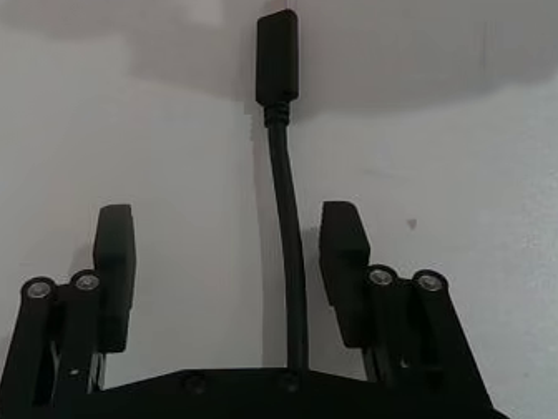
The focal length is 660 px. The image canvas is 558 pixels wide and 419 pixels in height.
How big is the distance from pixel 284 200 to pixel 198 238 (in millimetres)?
29

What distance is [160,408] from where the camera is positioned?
0.364 feet

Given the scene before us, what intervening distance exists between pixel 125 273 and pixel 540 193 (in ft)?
0.41

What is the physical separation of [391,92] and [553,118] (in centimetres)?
5.0

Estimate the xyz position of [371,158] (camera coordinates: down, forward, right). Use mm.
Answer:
(-16, 206, 28)

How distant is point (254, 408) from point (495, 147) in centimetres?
13.0

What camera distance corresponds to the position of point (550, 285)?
19.8 cm

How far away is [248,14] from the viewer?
223mm

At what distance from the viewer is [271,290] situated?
0.20 metres

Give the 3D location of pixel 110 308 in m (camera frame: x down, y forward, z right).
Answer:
(0.023, 0.149, -0.039)

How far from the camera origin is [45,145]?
213mm

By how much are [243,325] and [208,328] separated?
0.01 metres

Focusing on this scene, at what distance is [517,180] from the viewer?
0.676 feet

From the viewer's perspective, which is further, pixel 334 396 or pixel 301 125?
pixel 301 125

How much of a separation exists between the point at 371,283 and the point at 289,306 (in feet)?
0.11

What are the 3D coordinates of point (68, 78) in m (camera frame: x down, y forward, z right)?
(-0.045, 0.219, -0.073)

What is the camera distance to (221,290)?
195 mm

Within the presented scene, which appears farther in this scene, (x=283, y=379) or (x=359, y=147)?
(x=359, y=147)

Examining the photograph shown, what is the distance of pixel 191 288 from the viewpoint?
195 millimetres

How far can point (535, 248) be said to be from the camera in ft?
0.66

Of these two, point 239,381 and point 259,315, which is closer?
point 239,381
